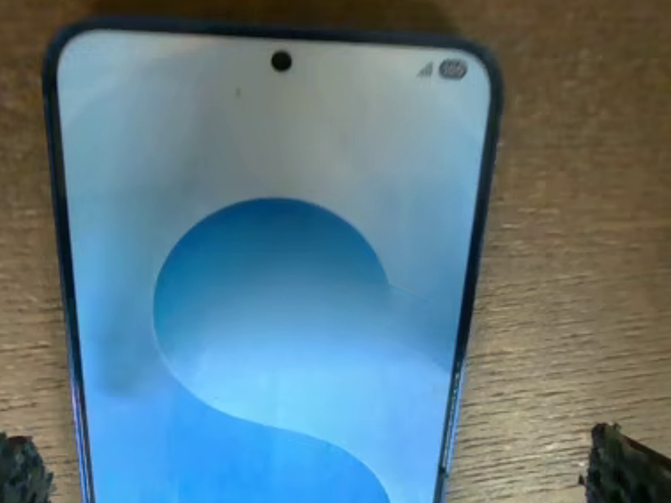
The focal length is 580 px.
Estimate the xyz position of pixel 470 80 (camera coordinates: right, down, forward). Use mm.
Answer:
(24, -31, 104)

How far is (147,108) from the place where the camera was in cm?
9.8

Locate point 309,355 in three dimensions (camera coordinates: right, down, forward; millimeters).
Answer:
(-5, 21, 115)

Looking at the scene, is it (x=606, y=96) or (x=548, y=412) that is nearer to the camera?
(x=606, y=96)

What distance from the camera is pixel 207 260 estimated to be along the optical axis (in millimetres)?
107

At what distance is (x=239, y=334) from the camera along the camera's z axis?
11.2 cm

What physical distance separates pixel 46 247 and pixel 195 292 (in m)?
0.031

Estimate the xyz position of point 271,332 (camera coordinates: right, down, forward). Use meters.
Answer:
(-0.013, 0.016, 0.113)

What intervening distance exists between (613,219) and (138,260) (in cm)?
9.8

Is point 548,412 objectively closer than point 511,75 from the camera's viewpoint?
No

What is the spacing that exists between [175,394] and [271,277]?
3.1 centimetres

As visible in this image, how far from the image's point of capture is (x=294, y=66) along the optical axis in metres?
0.099

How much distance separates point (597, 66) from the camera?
114 mm

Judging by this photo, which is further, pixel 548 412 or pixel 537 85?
pixel 548 412

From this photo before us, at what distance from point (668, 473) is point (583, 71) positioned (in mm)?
75

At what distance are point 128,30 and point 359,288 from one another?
0.062 metres

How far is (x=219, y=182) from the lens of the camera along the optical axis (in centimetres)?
10.4

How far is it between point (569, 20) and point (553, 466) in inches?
4.02

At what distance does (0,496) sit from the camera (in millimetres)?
82

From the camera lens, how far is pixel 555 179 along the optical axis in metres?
0.119

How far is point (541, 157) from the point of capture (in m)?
0.118
